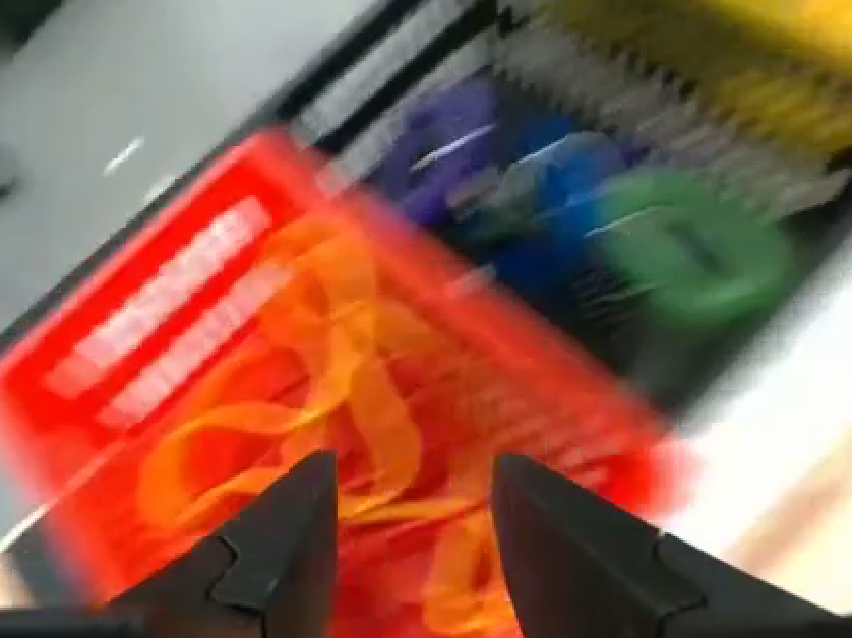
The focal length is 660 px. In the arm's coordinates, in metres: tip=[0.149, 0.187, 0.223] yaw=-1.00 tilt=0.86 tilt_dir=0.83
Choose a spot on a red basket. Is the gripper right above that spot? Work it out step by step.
Red basket: at (312, 407)
Where the gripper would land: (484, 572)
Gap right in the picture ≈ -0.047 m
Gap up in the picture ≈ 0.049 m
Picture right, in the arm's axes = (cos(yaw), sin(yaw)) = (cos(-1.00), sin(-1.00)) = (0.540, -0.841)
Picture up, in the arm's axes = (-sin(yaw), cos(yaw)) = (0.841, 0.540)
Move = gap right × picture right + gap up × picture up = -0.047 × (0.540, -0.841) + 0.049 × (0.841, 0.540) = (0.016, 0.066) m
Target = tip + move = (0.149, 0.187) + (0.016, 0.066) = (0.165, 0.253) m
Length of the move = √(0.016² + 0.066²) = 0.068 m
Lined up (within 0.02 m)? 0.068 ≥ 0.02, so no
